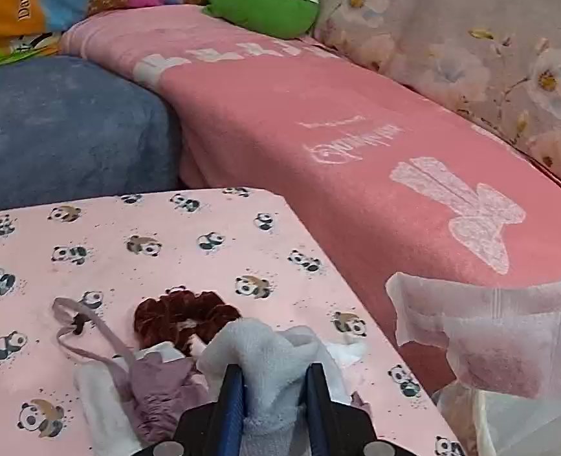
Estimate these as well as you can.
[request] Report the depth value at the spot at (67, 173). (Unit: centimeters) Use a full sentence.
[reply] From where the picture was taken, the spot at (67, 173) is about 54.9 cm away.
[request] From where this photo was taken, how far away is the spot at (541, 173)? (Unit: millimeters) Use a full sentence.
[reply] The estimated depth of the spot at (541, 173) from the camera is 852 mm.
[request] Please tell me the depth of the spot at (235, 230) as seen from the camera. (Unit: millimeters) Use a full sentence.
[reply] From the viewpoint of this photo, the spot at (235, 230) is 432 mm away.
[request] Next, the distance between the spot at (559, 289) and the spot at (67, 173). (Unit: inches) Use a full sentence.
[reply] A straight line from the spot at (559, 289) to the spot at (67, 173) would be 24.3 in long.
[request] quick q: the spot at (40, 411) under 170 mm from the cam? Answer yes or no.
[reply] No.
